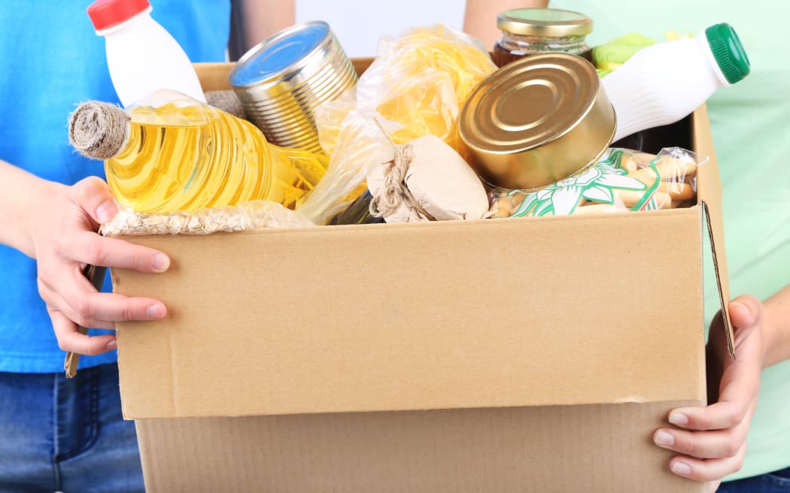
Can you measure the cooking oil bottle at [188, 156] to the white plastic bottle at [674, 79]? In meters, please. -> 0.377
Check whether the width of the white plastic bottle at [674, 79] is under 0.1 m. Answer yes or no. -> Yes
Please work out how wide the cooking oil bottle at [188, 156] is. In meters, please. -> 0.077
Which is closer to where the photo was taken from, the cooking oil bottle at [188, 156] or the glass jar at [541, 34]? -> cooking oil bottle
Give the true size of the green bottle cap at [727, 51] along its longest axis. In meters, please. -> 0.046
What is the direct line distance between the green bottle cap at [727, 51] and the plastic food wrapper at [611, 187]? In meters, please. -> 0.146
